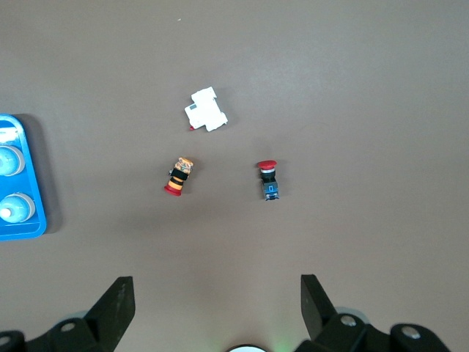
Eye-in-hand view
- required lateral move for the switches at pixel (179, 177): left
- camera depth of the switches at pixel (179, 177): 583 mm
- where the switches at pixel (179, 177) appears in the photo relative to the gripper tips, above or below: above
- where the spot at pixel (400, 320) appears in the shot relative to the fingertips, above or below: below
